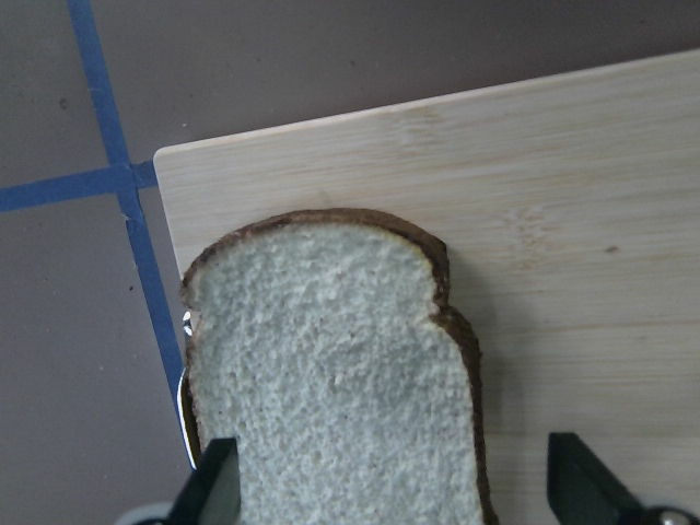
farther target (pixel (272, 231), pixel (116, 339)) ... pixel (116, 339)
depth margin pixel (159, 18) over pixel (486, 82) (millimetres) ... 24
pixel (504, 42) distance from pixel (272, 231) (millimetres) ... 90
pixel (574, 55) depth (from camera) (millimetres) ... 146
